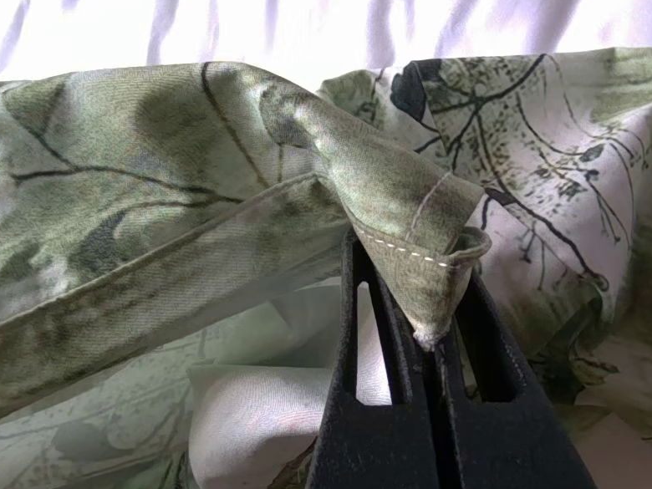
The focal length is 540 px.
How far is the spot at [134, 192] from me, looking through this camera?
5.4 in
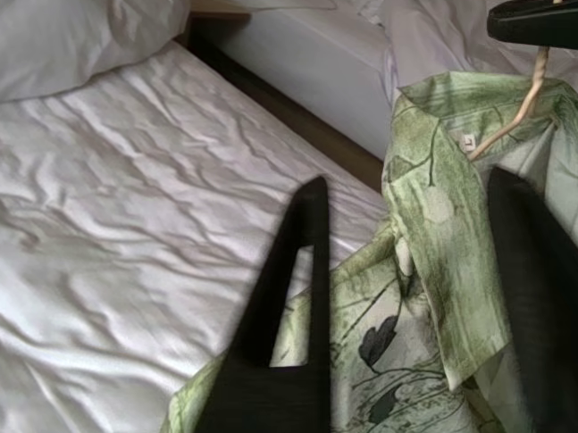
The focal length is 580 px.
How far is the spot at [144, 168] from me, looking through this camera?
31.2 in
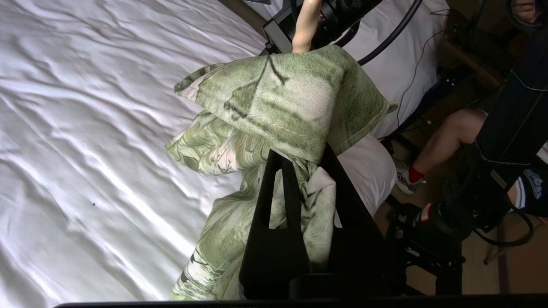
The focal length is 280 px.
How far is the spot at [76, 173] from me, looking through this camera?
14.5 in
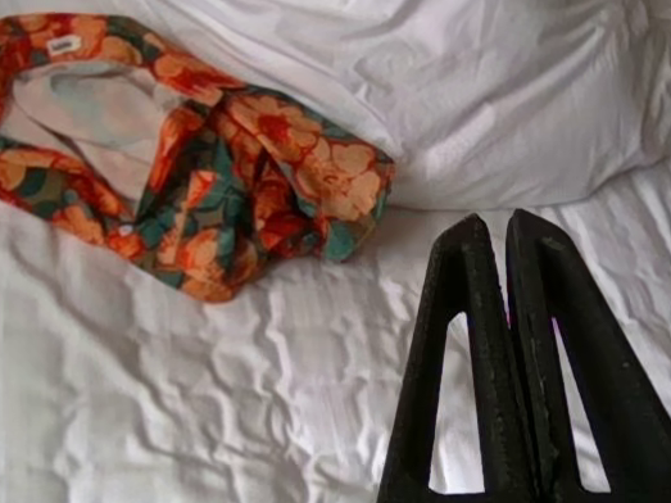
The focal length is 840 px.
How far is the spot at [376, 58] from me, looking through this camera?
33.8 in
